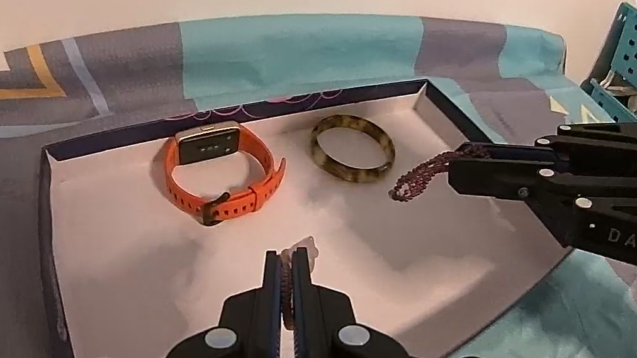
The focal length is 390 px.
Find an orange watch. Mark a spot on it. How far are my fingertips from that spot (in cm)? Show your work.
Where the fingertips would meet: pixel (281, 263), depth ≈ 13.1 cm
Orange watch: pixel (214, 141), depth ≈ 23.8 cm
Ahead = object depth − fingertip depth = 23.8 − 13.1 = 10.7 cm
Right of the fingertips ≈ -4.2 cm
Down from the fingertips ≈ -4.8 cm
Straight-line distance = √(ahead² + right² + down²) = √(10.7² + (-4.2)² + (-4.8)²) = 12.5 cm
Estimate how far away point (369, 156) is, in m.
0.273
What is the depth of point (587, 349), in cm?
17.5
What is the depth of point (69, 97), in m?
0.272
